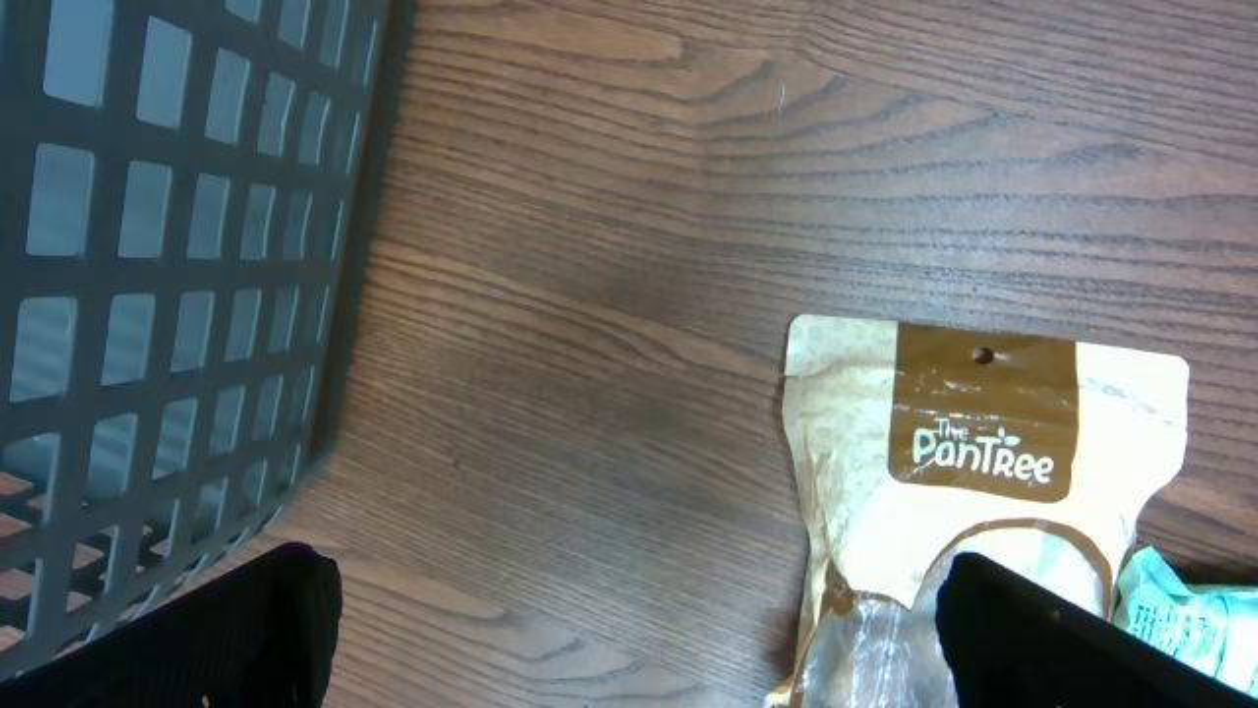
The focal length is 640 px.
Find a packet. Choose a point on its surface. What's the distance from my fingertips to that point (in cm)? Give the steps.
Where the fingertips would meet: pixel (626, 582), depth ≈ 9.5 cm
Packet: pixel (989, 443), depth ≈ 24.6 cm
Forward = object depth − fingertip depth = 24.6 − 9.5 = 15.1 cm
Right of the fingertips ≈ 13.9 cm
Down from the fingertips ≈ 0.0 cm
Straight-line distance = √(forward² + right² + down²) = √(15.1² + 13.9² + 0.0²) = 20.5 cm
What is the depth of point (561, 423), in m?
0.307
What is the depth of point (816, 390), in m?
0.268
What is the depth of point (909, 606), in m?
0.250
